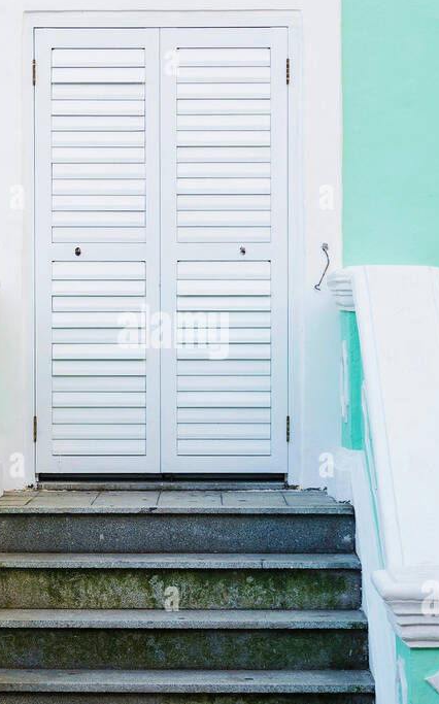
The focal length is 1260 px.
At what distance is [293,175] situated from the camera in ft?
20.4

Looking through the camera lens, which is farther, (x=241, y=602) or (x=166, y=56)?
(x=166, y=56)

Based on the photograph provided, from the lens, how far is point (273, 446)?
6.25m

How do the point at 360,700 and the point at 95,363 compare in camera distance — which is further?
the point at 95,363

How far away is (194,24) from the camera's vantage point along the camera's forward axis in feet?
20.3

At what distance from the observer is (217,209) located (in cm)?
624

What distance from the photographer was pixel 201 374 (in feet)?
20.5

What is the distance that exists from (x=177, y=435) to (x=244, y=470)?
377mm

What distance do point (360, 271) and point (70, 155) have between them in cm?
168

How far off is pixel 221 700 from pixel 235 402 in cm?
182

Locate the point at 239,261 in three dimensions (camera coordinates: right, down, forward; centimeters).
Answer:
(10, -45, 623)

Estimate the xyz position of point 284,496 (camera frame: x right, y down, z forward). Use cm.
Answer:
(31, 68, 588)

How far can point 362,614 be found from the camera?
16.6ft

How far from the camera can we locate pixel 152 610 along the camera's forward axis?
515cm

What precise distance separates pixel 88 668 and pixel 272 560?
2.88 ft

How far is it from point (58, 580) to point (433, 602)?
1.69m

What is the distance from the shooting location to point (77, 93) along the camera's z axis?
6.20 m

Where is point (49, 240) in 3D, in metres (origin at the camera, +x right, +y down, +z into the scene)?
(-0.84, -0.55, 6.19)

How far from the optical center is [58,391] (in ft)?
20.4

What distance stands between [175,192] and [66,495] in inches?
62.5
